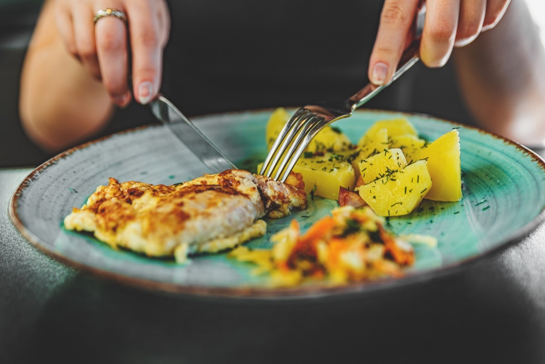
The distance of the fork handle at 401,69 from the knife at 190,135 is about 12.8 centimeters.
From the look of it, the silverware at 328,115 is 41.5 centimeters from the camera.
The camera sees the fork handle at a depth of 43.2 centimeters.
Between the food on plate at 187,212 and the silverware at 328,115, the distance is 11.2 centimeters.
Seen from the camera, the food on plate at 187,212 lies at a depth of 34.2 centimeters.
distance from the boiled potato at 324,174 to the surface at 100,174 is roughly 12.6 centimeters
Measured from the camera, the farther of the surface at 372,251 and the knife is the knife.
In camera coordinates, the boiled potato at 324,174 has a depth of 40.1 centimeters.
